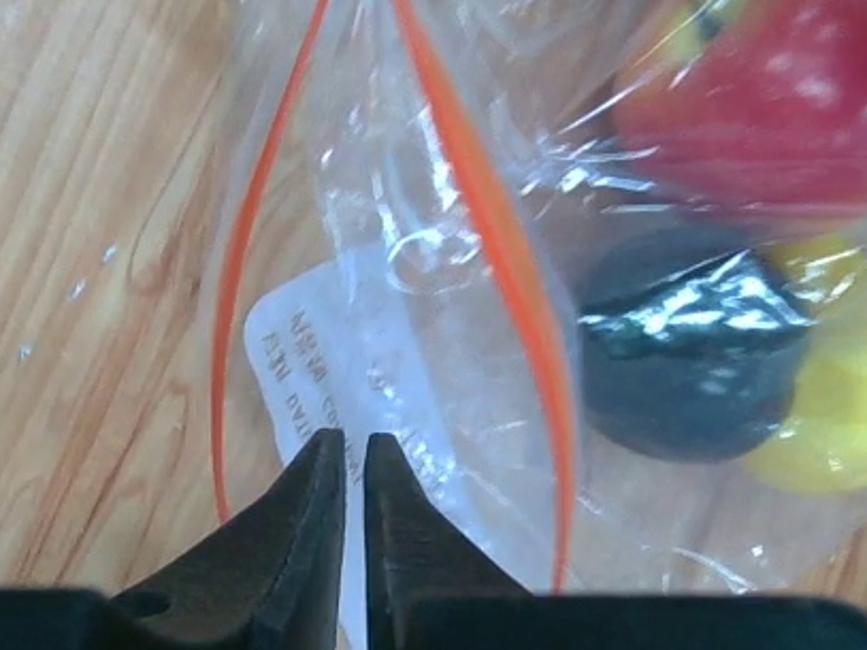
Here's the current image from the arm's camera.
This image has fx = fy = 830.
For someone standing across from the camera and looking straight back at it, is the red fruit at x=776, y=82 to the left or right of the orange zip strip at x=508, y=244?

left

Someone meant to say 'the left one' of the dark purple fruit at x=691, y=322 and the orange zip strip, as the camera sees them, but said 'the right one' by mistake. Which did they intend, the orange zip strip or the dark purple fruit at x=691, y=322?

the orange zip strip

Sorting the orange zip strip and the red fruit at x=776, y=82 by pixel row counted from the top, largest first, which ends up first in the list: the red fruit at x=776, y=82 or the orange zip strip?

the orange zip strip

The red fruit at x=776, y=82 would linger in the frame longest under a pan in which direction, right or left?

right

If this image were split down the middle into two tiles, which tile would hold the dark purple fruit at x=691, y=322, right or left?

right

